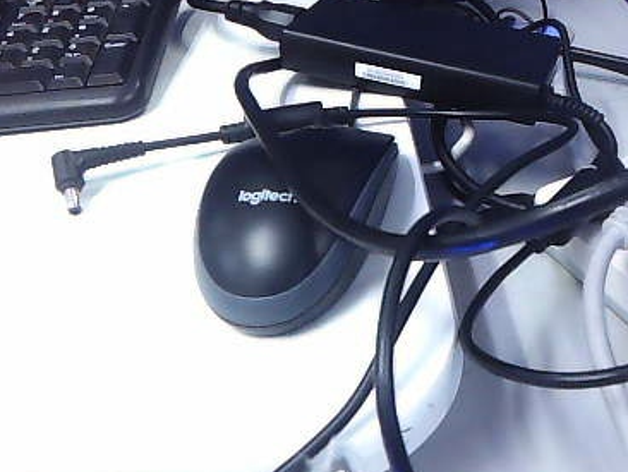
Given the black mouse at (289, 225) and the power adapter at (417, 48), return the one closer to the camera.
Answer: The black mouse.
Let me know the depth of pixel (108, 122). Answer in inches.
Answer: 15.0 in.
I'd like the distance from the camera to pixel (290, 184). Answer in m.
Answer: 0.244 m.
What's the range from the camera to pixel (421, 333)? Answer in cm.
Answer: 23.5 cm.
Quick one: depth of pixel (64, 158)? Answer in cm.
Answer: 32.6 cm.
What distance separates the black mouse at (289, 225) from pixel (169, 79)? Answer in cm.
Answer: 19.9 cm.
